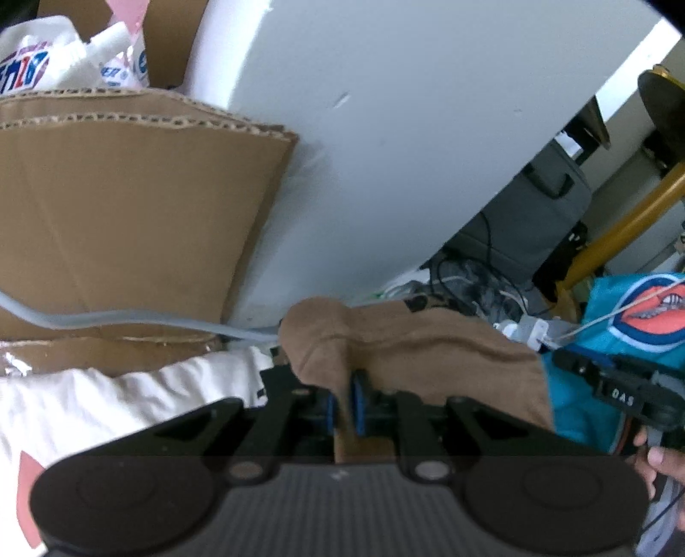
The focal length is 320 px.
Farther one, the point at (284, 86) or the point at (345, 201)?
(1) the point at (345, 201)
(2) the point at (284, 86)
1

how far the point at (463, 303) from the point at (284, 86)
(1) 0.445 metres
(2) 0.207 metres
1

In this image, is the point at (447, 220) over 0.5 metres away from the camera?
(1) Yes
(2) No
2

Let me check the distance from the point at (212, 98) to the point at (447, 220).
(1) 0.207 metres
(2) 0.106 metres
1

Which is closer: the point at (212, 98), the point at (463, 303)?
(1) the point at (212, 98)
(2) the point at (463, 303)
1

